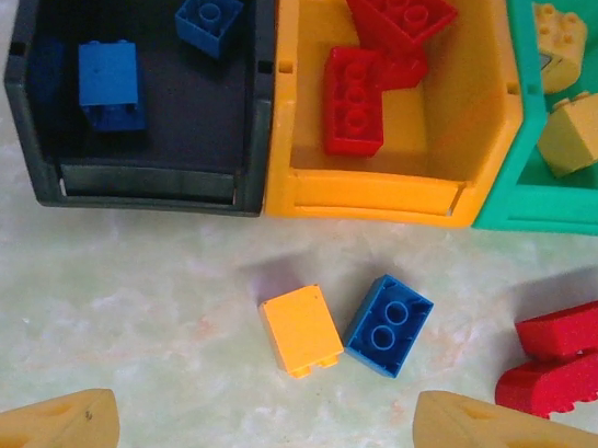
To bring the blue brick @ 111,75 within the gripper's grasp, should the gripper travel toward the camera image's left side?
yes
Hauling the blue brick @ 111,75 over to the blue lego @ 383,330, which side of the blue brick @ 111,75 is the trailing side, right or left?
left
